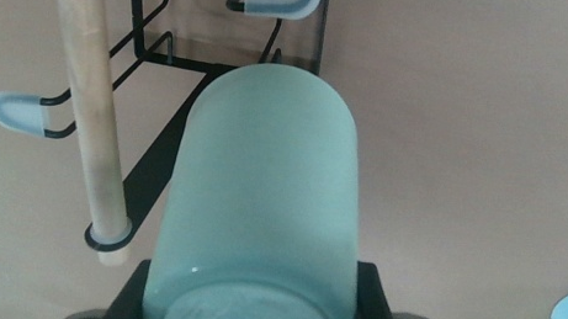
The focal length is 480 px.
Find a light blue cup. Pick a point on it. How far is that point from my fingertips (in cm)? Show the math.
Where the fingertips would meet: at (261, 285), depth: about 16.4 cm
Light blue cup: at (249, 293), depth: about 11.2 cm
Ahead = object depth - fingertip depth = 11.2 - 16.4 = -5.2 cm
Right of the fingertips: about 0.1 cm
Down from the fingertips: about -1.7 cm
Straight-line distance = sqrt(ahead^2 + right^2 + down^2) = sqrt((-5.2)^2 + 0.1^2 + (-1.7)^2) = 5.5 cm
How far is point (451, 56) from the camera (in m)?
0.312
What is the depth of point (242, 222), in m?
0.118
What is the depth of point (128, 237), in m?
0.198
